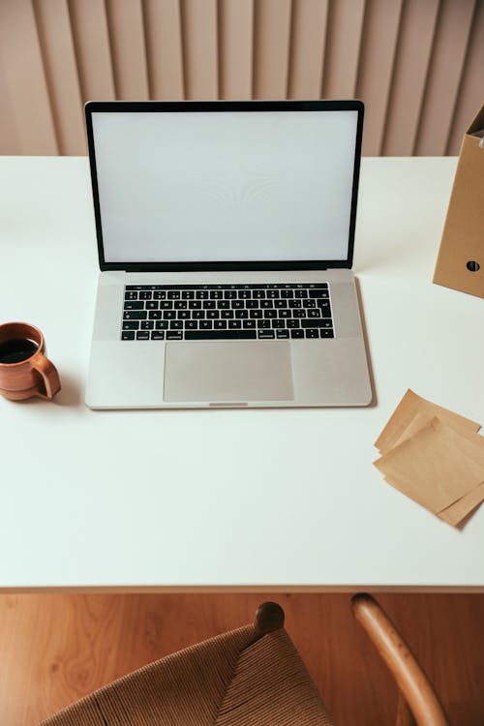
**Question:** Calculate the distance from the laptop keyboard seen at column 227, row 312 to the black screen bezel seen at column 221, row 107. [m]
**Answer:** 0.26

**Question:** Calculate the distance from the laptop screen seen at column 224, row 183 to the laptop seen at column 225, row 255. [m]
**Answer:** 0.10

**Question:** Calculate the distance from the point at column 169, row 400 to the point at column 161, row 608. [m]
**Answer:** 0.62

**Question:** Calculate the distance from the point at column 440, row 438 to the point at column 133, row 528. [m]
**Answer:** 0.38

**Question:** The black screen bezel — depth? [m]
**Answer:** 1.40

